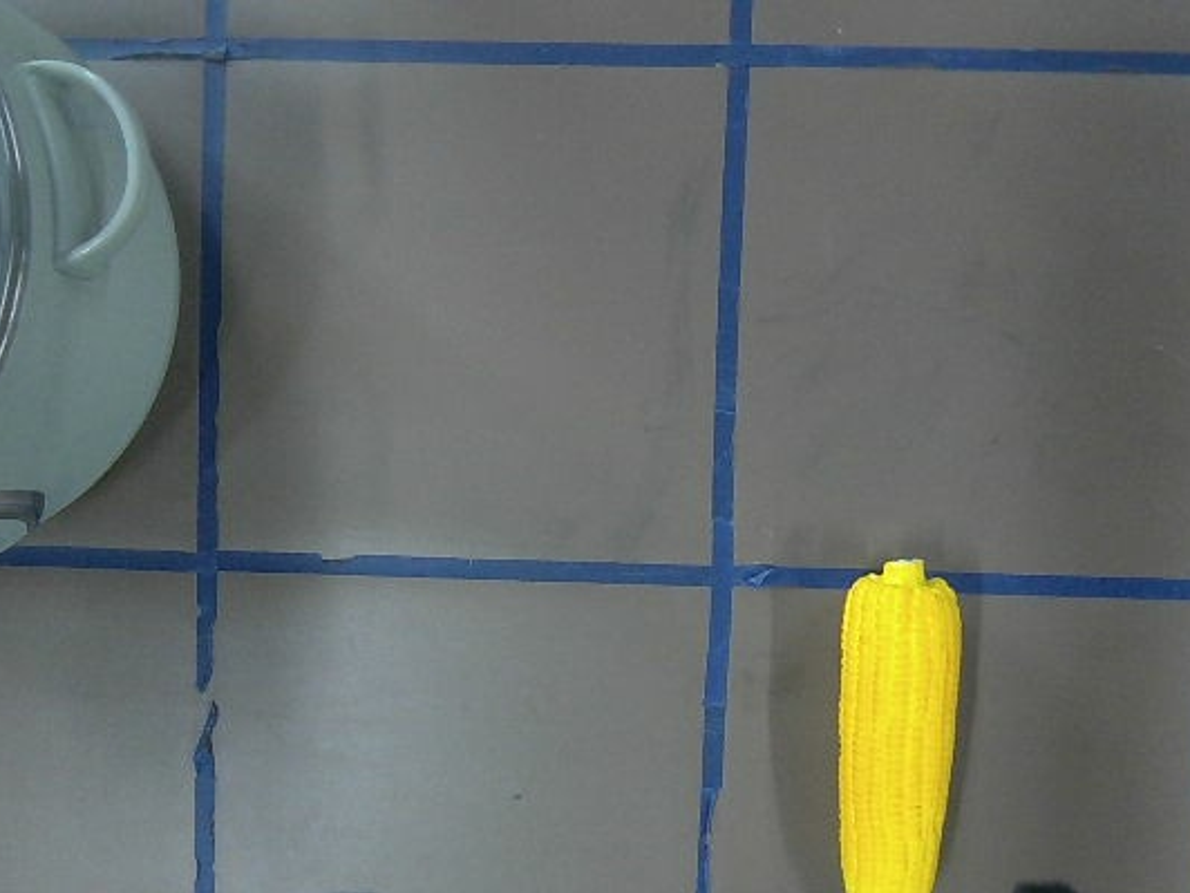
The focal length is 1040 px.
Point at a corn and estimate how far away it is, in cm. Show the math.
Location: (900, 616)
Endpoints: (840, 766), (950, 769)
Size in pixels = √((950 - 840)² + (769 - 766)²) = 110 px
Real size ≈ 4.7 cm
Distance from the camera = focal length · real size / size in pixels = 1040 · 4.7 / 110 = 44.4 cm
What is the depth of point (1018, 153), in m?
0.47
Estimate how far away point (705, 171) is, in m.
0.47
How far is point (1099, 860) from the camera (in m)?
0.49
